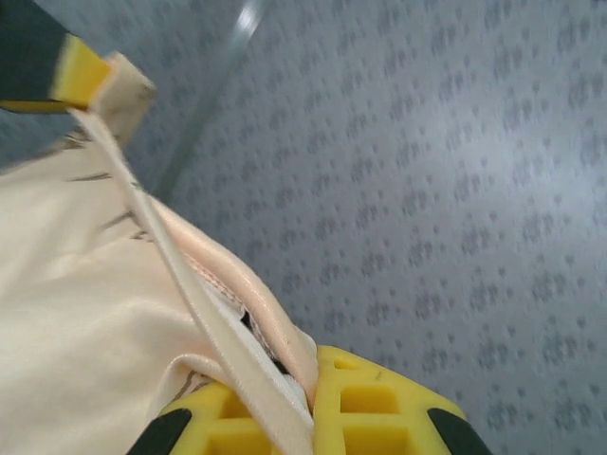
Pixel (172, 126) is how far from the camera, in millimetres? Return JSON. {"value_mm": 860}
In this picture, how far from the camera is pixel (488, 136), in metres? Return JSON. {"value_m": 0.579}
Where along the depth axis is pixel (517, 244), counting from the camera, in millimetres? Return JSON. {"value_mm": 547}
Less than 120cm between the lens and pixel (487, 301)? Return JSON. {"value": true}
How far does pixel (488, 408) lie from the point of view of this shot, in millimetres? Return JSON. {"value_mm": 546}
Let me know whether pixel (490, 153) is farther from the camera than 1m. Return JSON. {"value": false}
